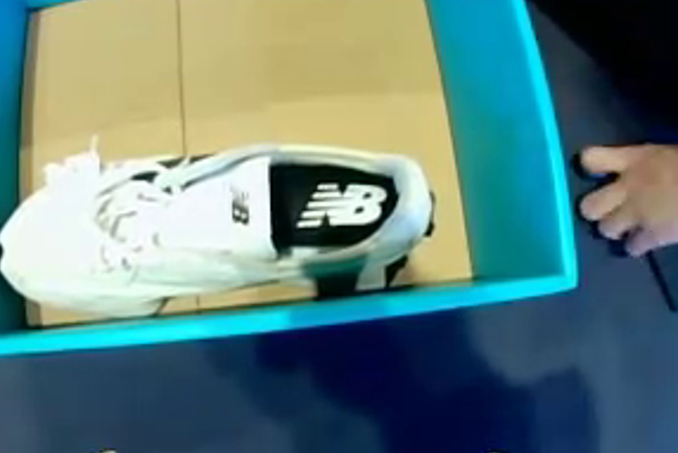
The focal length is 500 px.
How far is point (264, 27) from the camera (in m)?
0.369
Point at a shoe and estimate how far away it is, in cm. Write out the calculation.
Location: (119, 238)
Endpoints: (214, 155), (216, 291)
Size in pixels = √((216 - 214)² + (291 - 155)²) = 136 px
Real size ≈ 7.8 cm
Depth = focal length · real size / size in pixels = 500 · 7.8 / 136 = 28.7 cm
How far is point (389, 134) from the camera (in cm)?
37.2
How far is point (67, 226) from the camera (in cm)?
28.0
